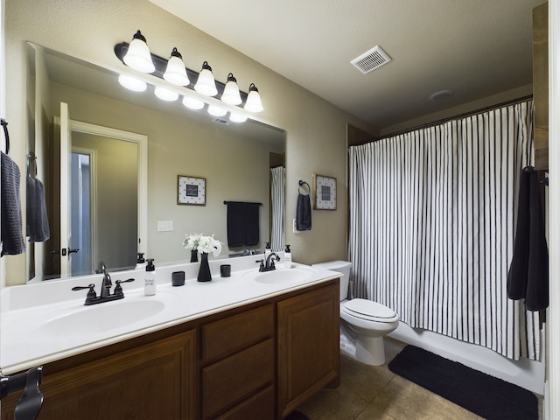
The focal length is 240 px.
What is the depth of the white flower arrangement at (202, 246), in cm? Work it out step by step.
Edges: (183, 240), (222, 249)
Actual size ~ 25.2 cm
Size in the image = sqrt((222 - 183)**2 + (249 - 240)**2) = 40 px
Distance from the camera = focal length * actual size / size in the image = 240 * 25.2 / 40 = 151.2 cm
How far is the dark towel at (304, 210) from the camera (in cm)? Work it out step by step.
Edges: (303, 194), (303, 231)
Actual size ~ 34.3 cm
Size in the image = 231 - 194 = 37 px
Distance from the camera = focal length * actual size / size in the image = 240 * 34.3 / 37 = 222.5 cm
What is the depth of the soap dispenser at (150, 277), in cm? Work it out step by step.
Edges: (150, 258), (149, 296)
Actual size ~ 19.7 cm
Size in the image = sqrt((150 - 149)**2 + (296 - 258)**2) = 38 px
Distance from the camera = focal length * actual size / size in the image = 240 * 19.7 / 38 = 124.4 cm
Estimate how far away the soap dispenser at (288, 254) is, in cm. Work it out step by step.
Edges: (287, 244), (288, 268)
Actual size ~ 19.1 cm
Size in the image = sqrt((288 - 287)**2 + (268 - 244)**2) = 24 px
Distance from the camera = focal length * actual size / size in the image = 240 * 19.1 / 24 = 191.0 cm
